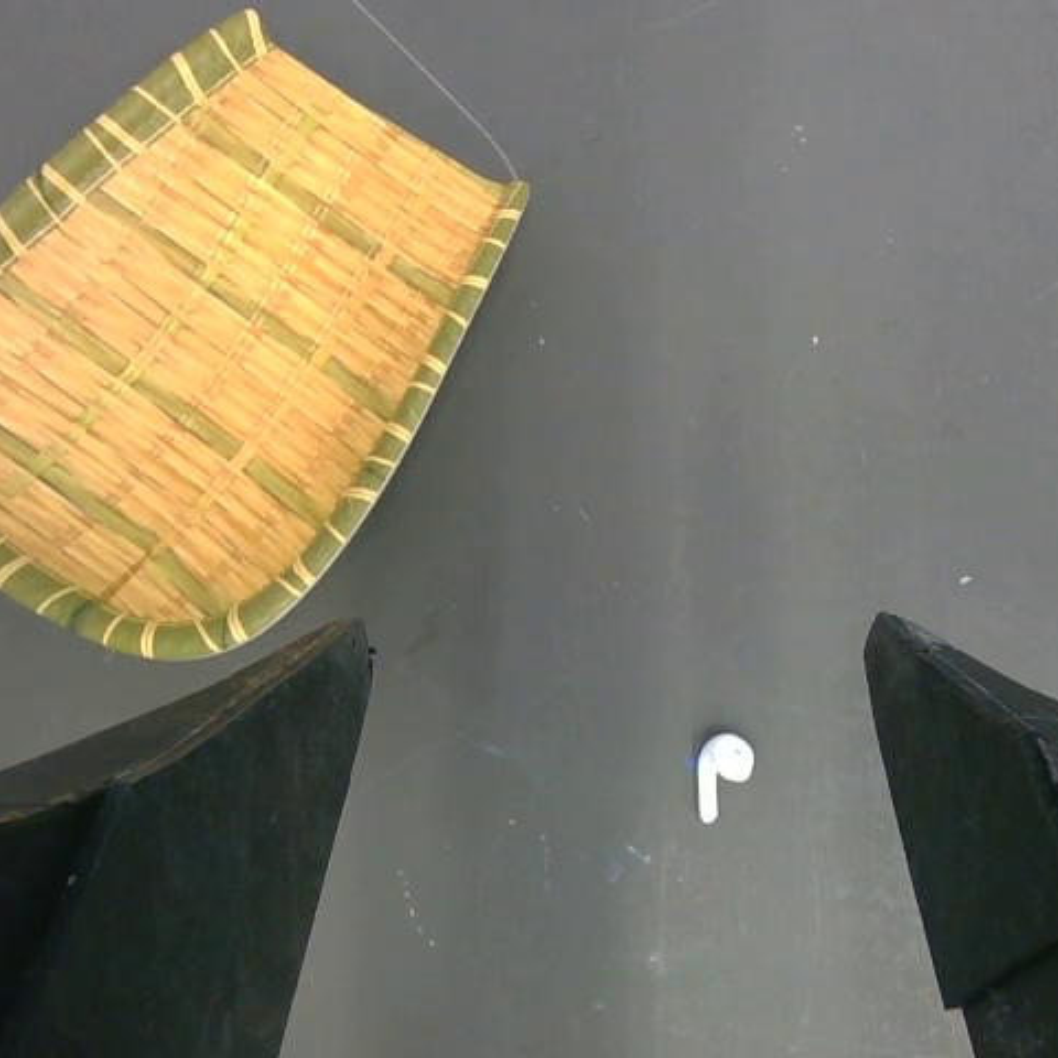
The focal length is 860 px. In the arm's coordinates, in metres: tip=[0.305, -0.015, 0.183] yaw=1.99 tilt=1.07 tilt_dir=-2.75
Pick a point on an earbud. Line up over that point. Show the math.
Earbud: at (726, 759)
Where the gripper would land: (602, 673)
Offset right in the picture ≈ 0.043 m
Offset up in the picture ≈ -0.030 m
Picture right, in the arm's axes = (cos(yaw), sin(yaw)) = (cos(1.99), sin(1.99)) = (-0.407, 0.913)
Picture up, in the arm's axes = (-sin(yaw), cos(yaw)) = (-0.913, -0.407)
Move = offset right × picture right + offset up × picture up = 0.043 × (-0.407, 0.913) + (-0.030) × (-0.913, -0.407) = (0.010, 0.051) m
Goal = tip + move = (0.305, -0.015) + (0.010, 0.051) = (0.315, 0.036) m
Length of the move = √(0.010² + 0.051²) = 0.052 m
Already lined up (within 0.02 m)? 0.052 ≥ 0.02, so no
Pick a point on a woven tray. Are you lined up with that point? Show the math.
Woven tray: at (168, 375)
Where the gripper would land: (602, 673)
Offset right in the picture ≈ -0.159 m
Offset up in the picture ≈ 0.107 m
Picture right, in the arm's axes = (cos(yaw), sin(yaw)) = (cos(1.99), sin(1.99)) = (-0.407, 0.913)
Picture up, in the arm's axes = (-sin(yaw), cos(yaw)) = (-0.913, -0.407)
Move = offset right × picture right + offset up × picture up = -0.159 × (-0.407, 0.913) + 0.107 × (-0.913, -0.407) = (-0.033, -0.189) m
Goal = tip + move = (0.305, -0.015) + (-0.033, -0.189) = (0.272, -0.204) m
Length of the move = √((-0.033)² + (-0.189)²) = 0.192 m
Lined up (within 0.02 m)? 0.192 ≥ 0.02, so no
